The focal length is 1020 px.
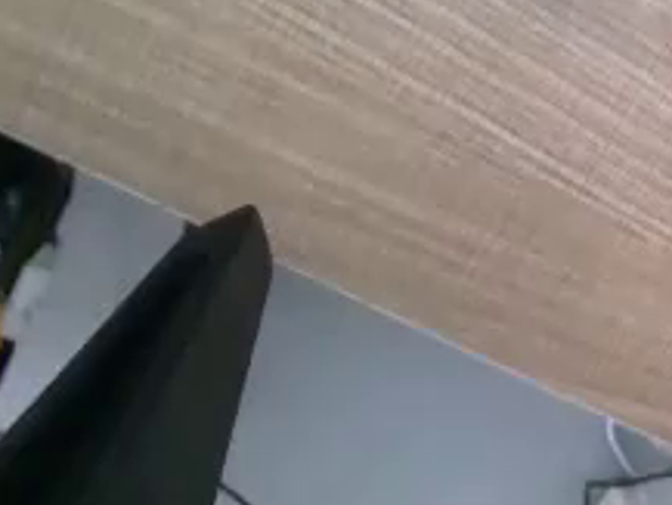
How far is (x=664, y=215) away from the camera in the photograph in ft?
0.967

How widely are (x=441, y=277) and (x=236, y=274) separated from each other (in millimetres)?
195

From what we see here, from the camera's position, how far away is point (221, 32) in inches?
11.14

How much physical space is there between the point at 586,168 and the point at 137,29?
12.6 cm

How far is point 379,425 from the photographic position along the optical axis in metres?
1.142

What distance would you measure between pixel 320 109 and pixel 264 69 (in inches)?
0.70

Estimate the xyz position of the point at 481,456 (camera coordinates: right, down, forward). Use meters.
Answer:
(0.168, 0.233, 1.150)

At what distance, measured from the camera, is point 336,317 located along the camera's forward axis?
3.650 feet

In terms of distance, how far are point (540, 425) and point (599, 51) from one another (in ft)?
2.983

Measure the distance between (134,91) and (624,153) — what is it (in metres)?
0.135

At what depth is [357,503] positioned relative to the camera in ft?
3.826

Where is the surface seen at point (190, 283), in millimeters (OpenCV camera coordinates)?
(-14, 3, 110)

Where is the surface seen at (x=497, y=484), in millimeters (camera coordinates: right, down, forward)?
(187, 268, 1159)

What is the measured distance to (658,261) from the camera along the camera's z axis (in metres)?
0.300

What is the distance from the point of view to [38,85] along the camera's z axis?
0.289 meters

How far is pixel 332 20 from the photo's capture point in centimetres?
28.1

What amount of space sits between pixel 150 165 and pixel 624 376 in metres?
0.153

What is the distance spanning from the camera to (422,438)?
3.758ft
